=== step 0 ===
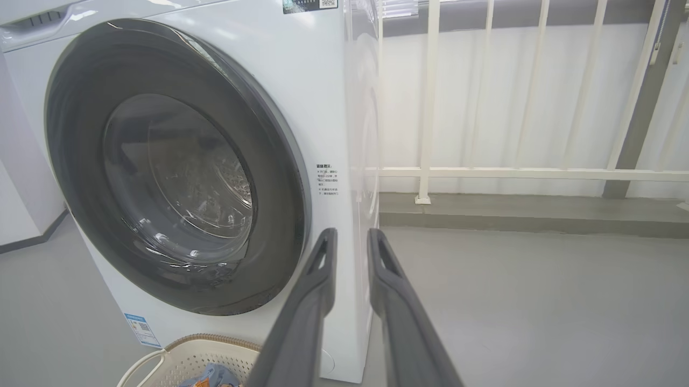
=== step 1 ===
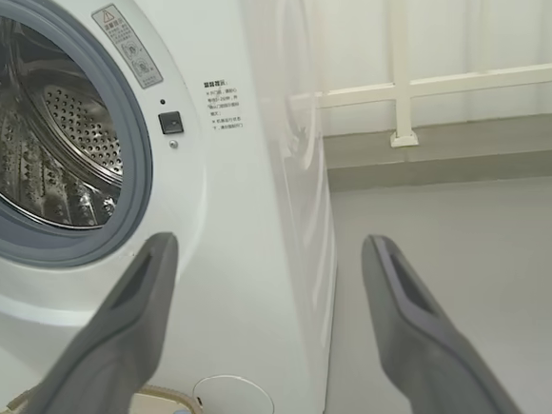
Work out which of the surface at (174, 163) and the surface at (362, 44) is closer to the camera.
the surface at (174, 163)
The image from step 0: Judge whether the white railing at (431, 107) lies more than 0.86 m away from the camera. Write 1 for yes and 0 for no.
1
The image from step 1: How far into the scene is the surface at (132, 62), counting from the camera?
approximately 0.449 m
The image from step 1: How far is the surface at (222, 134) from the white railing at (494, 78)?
approximately 1.106 m
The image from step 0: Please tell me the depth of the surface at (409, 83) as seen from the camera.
approximately 1.212 m
